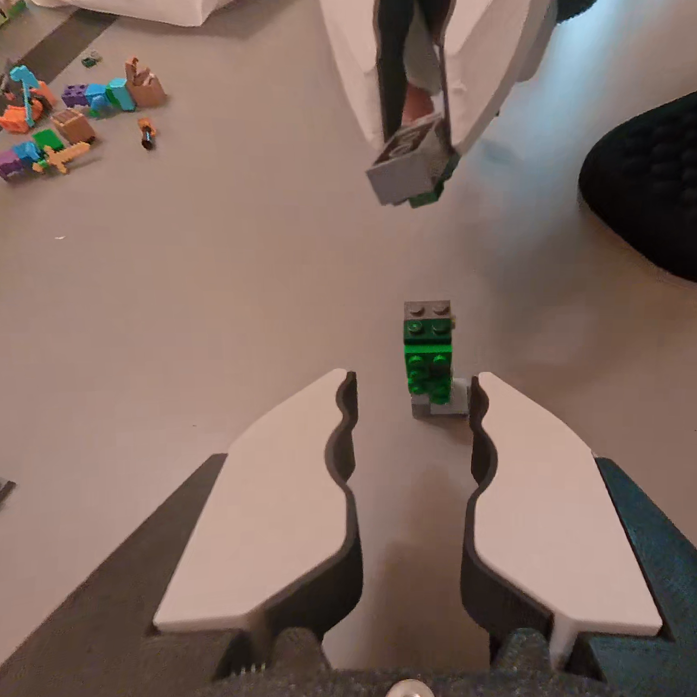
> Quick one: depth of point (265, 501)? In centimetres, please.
around 8.1 cm
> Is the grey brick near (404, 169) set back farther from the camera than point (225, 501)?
yes
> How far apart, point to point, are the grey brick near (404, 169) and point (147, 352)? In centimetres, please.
around 17.1 cm
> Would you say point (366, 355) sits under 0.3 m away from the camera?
yes
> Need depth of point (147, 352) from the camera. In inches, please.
around 9.4 in
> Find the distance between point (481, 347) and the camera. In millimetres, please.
around 205 mm
